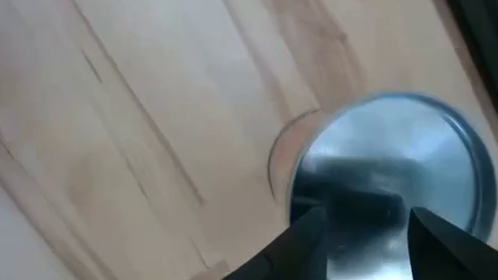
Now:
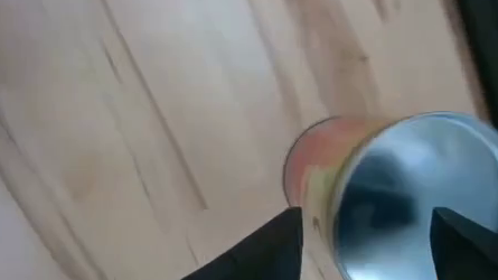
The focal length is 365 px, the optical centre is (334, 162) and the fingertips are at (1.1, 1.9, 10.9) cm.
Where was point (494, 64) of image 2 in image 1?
[480, 26]
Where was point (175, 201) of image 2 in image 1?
[172, 198]
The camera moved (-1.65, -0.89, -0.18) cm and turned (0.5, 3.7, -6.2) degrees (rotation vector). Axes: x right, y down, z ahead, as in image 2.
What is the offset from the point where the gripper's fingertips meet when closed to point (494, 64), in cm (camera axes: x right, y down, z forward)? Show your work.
Same point in image 1: (480, 26)
Lens distortion: small
Without the rotation = (480, 26) rotated by (-0.5, -3.7, 6.2) degrees = (466, 48)
Parallax in x = 466 − 494 = -28 px
Pixels from centre = 466 − 334 = 132 px
Depth = (focal length × move right − pixels from centre × move ahead) ÷ parallax = (365 × (-1.65) − 132 × (-0.18)) ÷ (-28) = (-602.25 − (-23.76)) ÷ (-28) = -578.49 ÷ (-28) = 20.7 cm
Right of the camera = (x − centre x) × depth ÷ focal length = (494 − 334) × 20.7 ÷ 365 = 9.1 cm
Down from the camera = (y − centre y) × depth ÷ focal length = (64 − 162) × 20.7 ÷ 365 = -5.6 cm
From the fingertips = (right, down, depth) − fingertips = (9.1, -5.6, 20.7) − (1.1, 1.9, 10.9) = (8.0, -7.5, 9.8) cm
If I closed now, would that point be between the fingertips? no
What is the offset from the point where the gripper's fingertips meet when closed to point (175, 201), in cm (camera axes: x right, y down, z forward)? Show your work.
Same point in image 1: (172, 198)
Lens distortion: small
Without the rotation = (172, 198) rotated by (-0.5, -3.7, 6.2) degrees = (140, 183)
Parallax in x = 140 − 175 = -35 px
Pixels from centre = 140 − 334 = -194 px
Depth = (focal length × move right − pixels from centre × move ahead) ÷ parallax = (365 × (-1.65) − (-194) × (-0.18)) ÷ (-35) = (-602.25 − 34.92) ÷ (-35) = -637.17 ÷ (-35) = 18.2 cm
Right of the camera = (x − centre x) × depth ÷ focal length = (175 − 334) × 18.2 ÷ 365 = -7.9 cm
Down from the camera = (y − centre y) × depth ÷ focal length = (201 − 162) × 18.2 ÷ 365 = 1.9 cm
From the fingertips = (right, down, depth) − fingertips = (-7.9, 1.9, 18.2) − (1.1, 1.9, 10.9) = (-9.0, 0.0, 7.3) cm
If I closed now, would that point be between the fingertips? no
